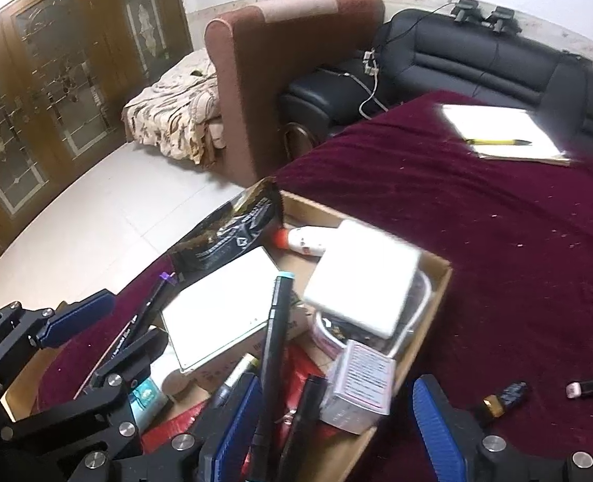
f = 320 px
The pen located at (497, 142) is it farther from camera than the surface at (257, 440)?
Yes.
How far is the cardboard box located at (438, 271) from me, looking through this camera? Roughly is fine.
10 inches.
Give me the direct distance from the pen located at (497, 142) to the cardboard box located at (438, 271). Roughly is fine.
13 inches.
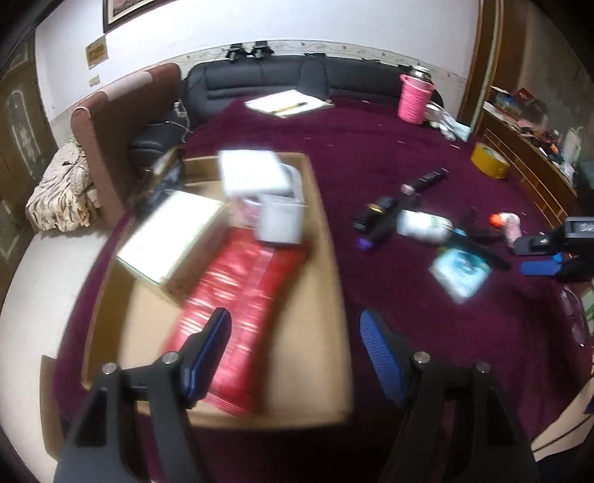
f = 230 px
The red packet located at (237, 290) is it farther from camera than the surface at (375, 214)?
No.
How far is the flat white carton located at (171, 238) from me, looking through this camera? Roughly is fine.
7 inches.
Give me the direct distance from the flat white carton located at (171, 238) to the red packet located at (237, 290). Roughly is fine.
3 inches.
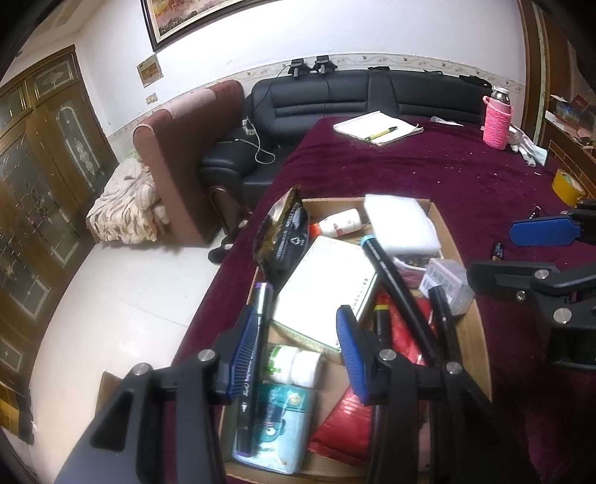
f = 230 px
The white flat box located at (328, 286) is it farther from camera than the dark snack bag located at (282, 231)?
No.
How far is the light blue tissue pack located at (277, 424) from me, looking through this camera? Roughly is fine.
5 inches.
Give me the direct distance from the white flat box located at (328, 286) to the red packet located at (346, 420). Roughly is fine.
4 inches.
